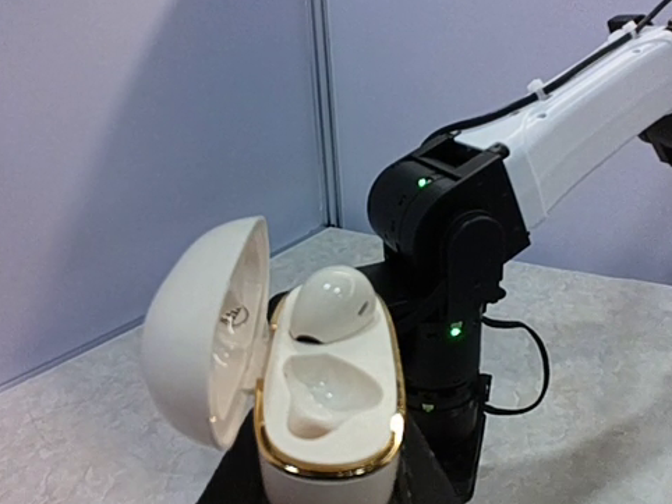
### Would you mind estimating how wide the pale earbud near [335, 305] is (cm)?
roughly 1.4 centimeters

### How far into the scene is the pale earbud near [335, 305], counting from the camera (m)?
0.081 meters from the camera.

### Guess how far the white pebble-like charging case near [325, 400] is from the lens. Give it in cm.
I'd say 6.8 centimeters.

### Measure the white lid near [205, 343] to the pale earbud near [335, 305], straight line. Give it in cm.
~2.4 centimeters

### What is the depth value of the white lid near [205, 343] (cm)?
I'd estimate 6.8 centimeters.

